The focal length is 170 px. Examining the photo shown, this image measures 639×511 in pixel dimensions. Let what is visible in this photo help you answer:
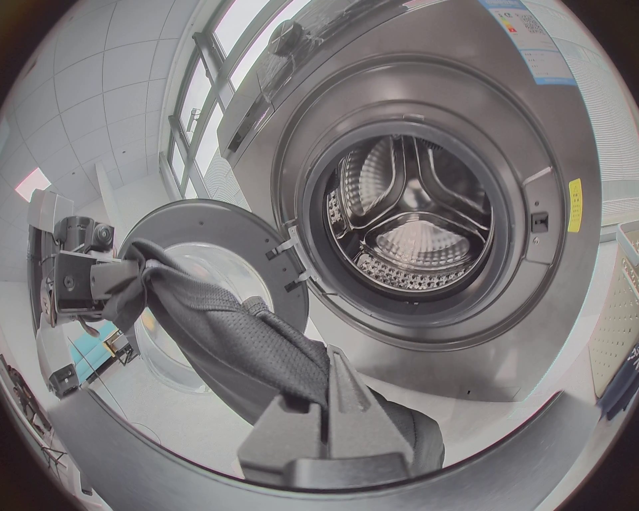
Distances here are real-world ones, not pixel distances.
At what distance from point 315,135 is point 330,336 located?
1.615 ft

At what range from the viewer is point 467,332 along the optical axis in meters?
0.212

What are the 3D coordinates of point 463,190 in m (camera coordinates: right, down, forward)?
(0.358, -0.161, 0.339)

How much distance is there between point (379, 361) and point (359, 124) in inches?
19.54

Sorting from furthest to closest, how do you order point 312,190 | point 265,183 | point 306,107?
point 265,183 → point 312,190 → point 306,107

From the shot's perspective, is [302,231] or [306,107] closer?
[306,107]

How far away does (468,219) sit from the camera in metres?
0.363

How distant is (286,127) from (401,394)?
68.8cm

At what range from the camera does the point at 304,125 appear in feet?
0.705

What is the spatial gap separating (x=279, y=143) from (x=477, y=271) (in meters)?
0.378

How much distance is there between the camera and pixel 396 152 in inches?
15.57

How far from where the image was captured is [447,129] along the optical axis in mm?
124

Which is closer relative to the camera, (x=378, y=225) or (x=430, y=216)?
(x=430, y=216)

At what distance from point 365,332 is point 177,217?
45.2cm

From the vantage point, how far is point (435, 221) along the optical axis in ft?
1.383

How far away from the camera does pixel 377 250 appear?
0.579 meters

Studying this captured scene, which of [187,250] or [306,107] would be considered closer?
[306,107]

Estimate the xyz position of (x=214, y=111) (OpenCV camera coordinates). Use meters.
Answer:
(-1.094, -1.487, 1.294)

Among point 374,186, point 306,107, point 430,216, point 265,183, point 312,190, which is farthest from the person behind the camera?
point 374,186

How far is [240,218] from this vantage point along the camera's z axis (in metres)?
0.298

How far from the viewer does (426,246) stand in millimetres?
470

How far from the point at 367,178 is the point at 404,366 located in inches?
20.71

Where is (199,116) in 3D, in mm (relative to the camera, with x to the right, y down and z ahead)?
(-1433, -1645, 1436)
